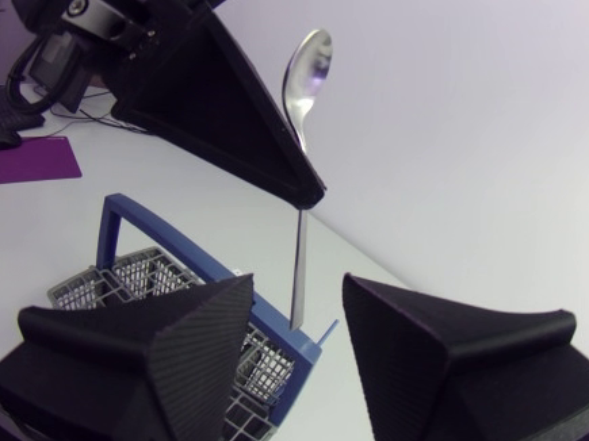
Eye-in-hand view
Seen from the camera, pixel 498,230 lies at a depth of 23.5 inches.
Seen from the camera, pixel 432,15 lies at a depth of 23.3 inches.
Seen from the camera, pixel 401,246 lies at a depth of 29.5 inches.
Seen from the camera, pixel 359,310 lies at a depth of 4.5 inches.
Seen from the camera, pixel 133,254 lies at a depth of 11.9 inches.
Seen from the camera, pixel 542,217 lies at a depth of 20.8 inches.
